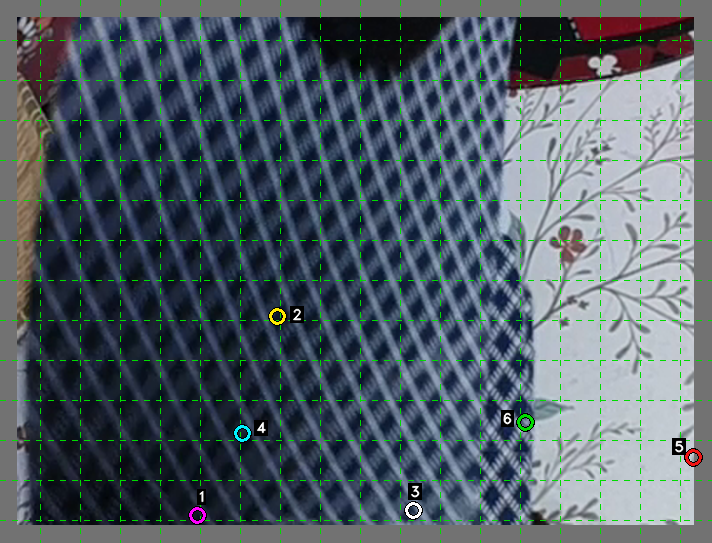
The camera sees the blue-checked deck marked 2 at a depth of 70 mm.
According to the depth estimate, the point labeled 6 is 80 mm from the camera.
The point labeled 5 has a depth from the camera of 185 mm.
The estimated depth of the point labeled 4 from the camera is 69 mm.
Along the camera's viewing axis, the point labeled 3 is 73 mm out.
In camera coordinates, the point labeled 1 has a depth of 66 mm.
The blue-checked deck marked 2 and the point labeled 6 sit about 38 mm from each other.
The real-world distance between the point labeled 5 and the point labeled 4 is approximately 185 mm.
